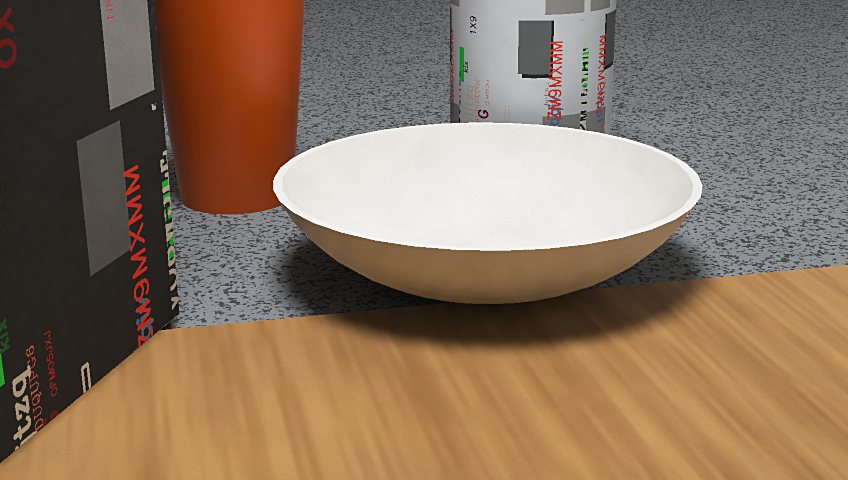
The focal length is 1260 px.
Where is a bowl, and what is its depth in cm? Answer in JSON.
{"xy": [487, 207], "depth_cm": 48.3}
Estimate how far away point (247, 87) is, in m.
0.486
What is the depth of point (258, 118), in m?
0.494
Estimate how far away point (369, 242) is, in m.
0.376
